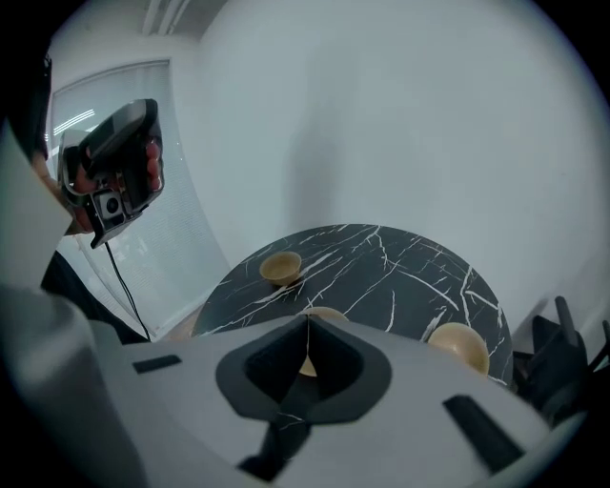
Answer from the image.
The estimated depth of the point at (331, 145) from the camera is 21.3 in.
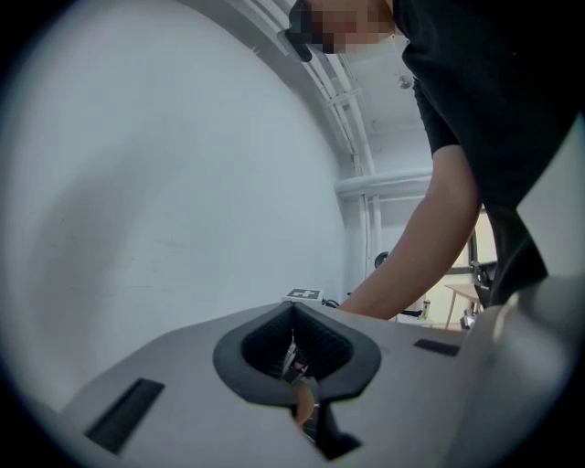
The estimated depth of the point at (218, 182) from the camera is 21.1 in.
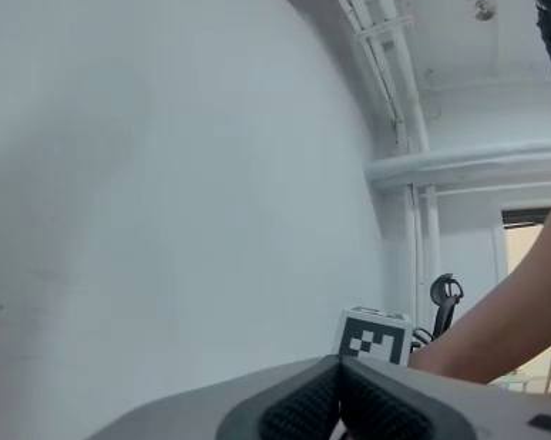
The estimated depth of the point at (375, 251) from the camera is 67.9 in.
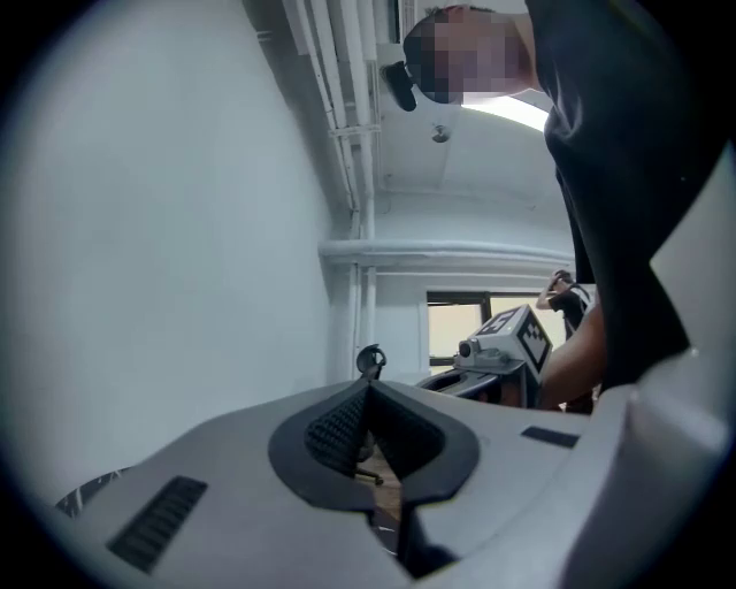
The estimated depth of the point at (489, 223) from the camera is 76.9 in.
